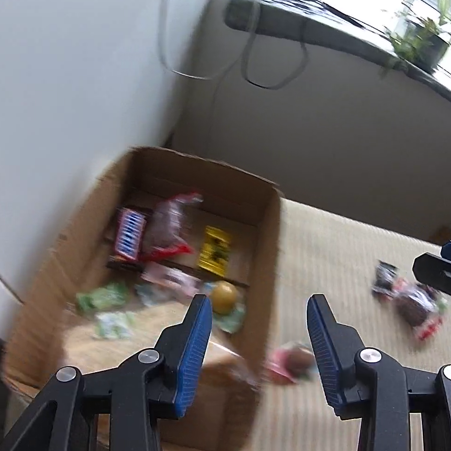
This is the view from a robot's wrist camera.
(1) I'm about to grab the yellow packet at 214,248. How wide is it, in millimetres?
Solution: roughly 28 mm
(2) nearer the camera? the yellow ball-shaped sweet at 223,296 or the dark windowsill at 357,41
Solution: It looks like the yellow ball-shaped sweet is nearer.
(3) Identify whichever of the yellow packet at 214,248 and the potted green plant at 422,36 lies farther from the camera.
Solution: The potted green plant, I'd say.
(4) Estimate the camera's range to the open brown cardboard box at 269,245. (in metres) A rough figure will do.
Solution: I'd estimate 0.26 m.
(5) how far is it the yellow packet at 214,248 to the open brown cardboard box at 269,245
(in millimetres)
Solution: Somewhere around 54 mm.
